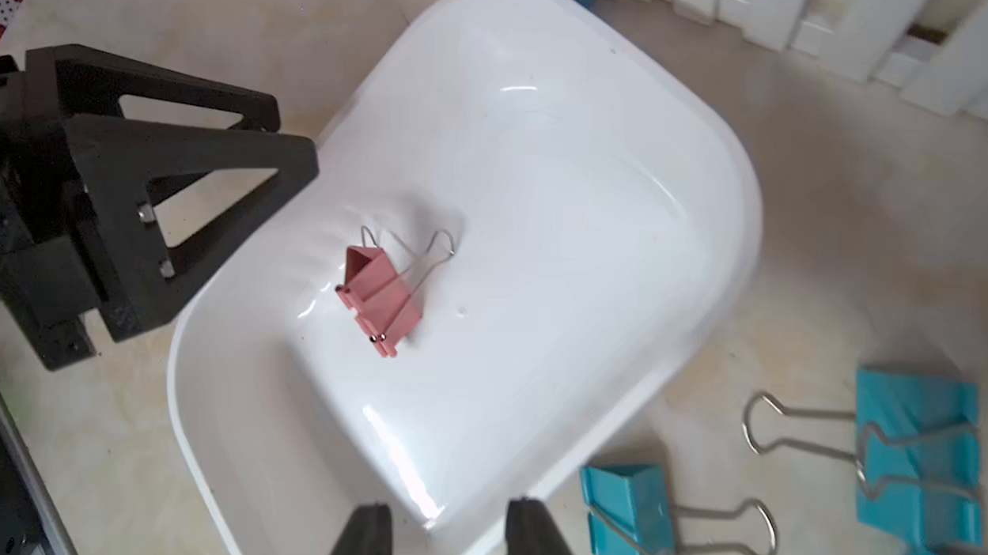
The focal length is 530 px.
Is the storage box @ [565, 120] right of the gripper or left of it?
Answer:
Right, judging by the image.
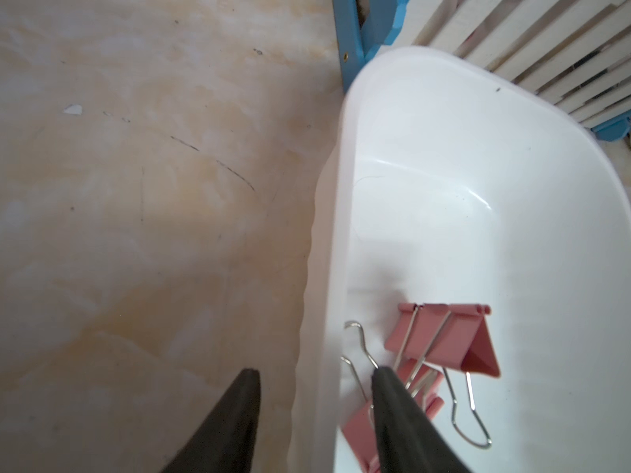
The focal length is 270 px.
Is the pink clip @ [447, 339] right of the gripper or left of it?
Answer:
Right, judging by the image.
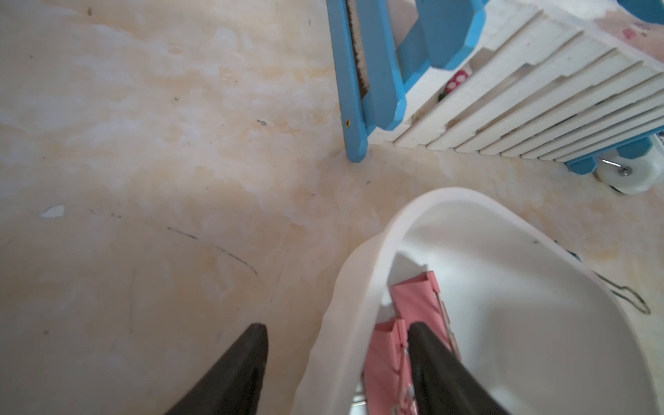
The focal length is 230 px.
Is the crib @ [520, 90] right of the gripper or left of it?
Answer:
Right, judging by the image.
